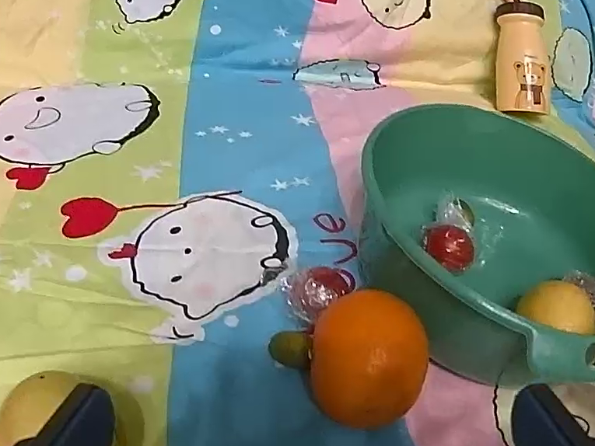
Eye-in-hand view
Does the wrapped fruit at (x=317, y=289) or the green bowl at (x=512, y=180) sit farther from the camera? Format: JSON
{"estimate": "green bowl"}

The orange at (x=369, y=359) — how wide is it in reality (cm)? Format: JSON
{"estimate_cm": 5.3}

